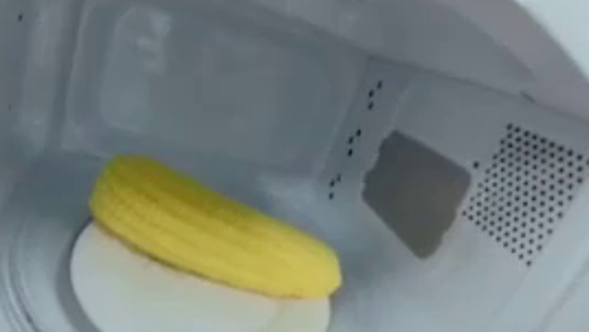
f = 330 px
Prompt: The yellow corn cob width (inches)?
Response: 1.8 inches

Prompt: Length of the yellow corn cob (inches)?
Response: 6.0 inches

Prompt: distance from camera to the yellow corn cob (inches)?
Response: 6.9 inches

